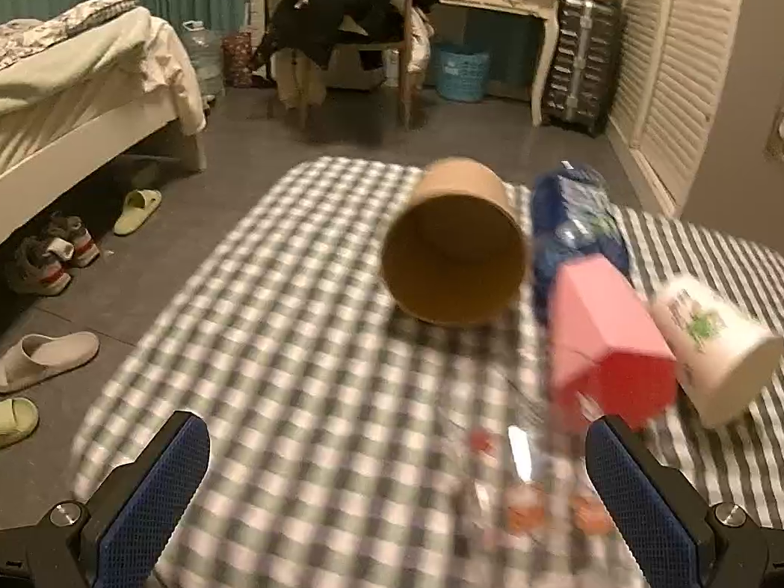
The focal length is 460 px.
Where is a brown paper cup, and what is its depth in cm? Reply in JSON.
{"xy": [454, 246], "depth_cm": 32.6}
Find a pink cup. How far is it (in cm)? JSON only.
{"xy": [607, 351], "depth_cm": 19.2}
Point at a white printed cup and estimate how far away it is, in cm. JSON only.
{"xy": [716, 347], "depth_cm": 20.5}
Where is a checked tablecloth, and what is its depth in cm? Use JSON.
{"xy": [301, 411], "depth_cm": 22.5}
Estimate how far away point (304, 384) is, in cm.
23.8
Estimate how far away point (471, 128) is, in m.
2.095
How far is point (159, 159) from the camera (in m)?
1.568
